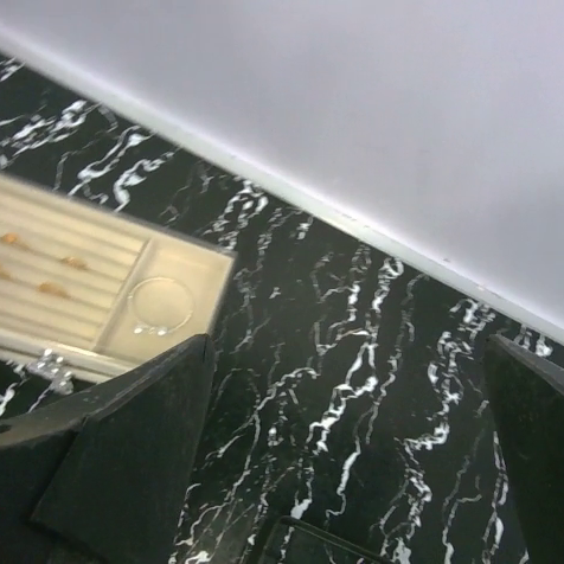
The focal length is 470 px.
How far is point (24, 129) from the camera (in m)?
0.545
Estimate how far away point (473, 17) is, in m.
0.398
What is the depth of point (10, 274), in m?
0.395
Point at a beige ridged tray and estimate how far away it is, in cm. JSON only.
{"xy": [75, 280], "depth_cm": 41.4}
